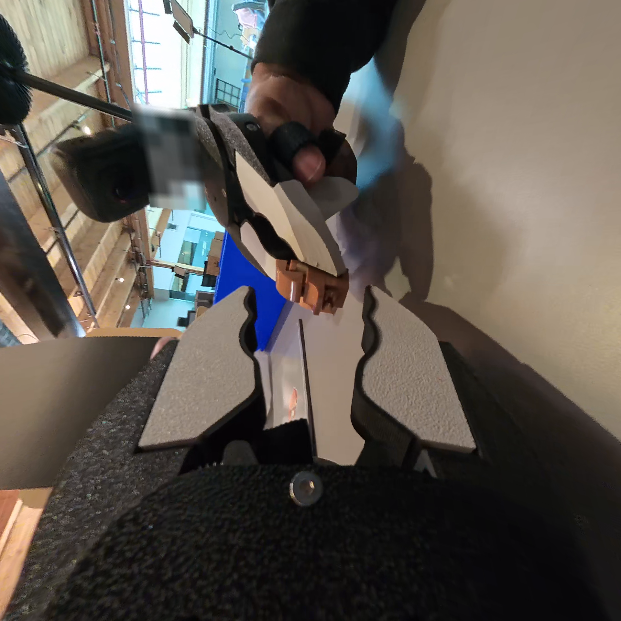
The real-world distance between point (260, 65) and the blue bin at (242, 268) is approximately 0.194 m.
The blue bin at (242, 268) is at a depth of 0.332 m.
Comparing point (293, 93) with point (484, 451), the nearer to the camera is point (484, 451).
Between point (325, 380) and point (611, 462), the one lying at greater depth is point (325, 380).
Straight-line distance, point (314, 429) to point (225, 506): 0.214 m.
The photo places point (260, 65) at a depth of 0.202 m.
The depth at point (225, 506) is 0.046 m.
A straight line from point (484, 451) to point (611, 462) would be 0.046 m long.
